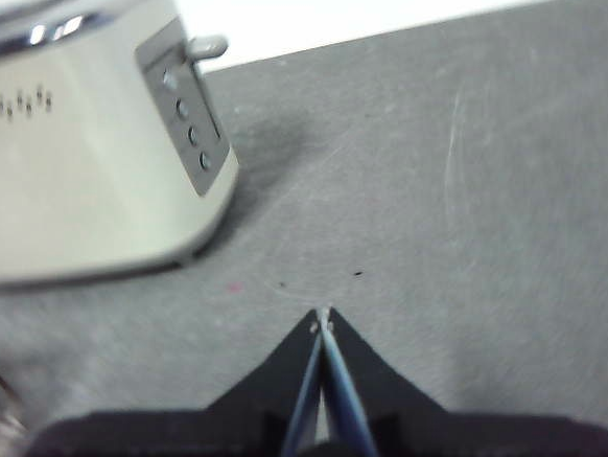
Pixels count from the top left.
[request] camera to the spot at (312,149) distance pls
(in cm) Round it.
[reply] Around 47cm.
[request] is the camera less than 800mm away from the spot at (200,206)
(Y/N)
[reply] Y
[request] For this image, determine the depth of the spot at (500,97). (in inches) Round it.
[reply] It's about 18in away.
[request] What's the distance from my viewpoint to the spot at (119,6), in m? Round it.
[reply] 0.29m from the camera.
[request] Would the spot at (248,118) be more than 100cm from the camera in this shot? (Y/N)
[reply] N
